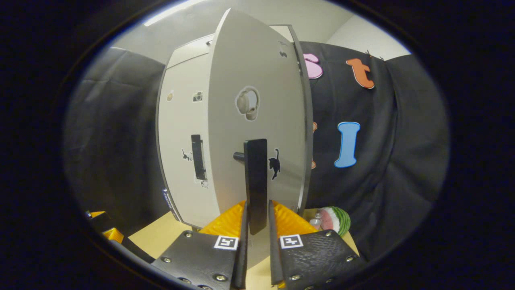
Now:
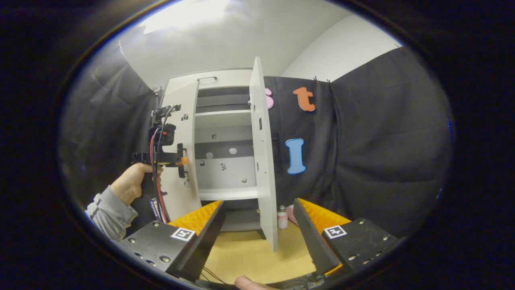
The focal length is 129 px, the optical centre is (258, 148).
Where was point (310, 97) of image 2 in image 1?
[366, 72]
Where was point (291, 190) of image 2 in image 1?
[333, 187]
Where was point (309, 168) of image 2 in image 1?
[361, 162]
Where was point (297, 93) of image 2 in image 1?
[350, 64]
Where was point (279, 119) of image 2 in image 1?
[330, 93]
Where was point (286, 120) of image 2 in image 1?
[339, 96]
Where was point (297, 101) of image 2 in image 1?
[352, 73]
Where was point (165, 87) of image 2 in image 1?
[169, 61]
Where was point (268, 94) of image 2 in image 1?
[314, 61]
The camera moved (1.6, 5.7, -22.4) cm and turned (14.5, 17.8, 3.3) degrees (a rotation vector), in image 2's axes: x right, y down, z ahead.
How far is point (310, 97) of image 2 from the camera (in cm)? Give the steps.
In image 1: (366, 72)
Lens distortion: too large to triangulate
Depth by eye ~ 92.7 cm
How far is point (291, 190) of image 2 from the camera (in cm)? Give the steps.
In image 1: (333, 187)
Lens distortion: too large to triangulate
Depth by eye ~ 90.3 cm
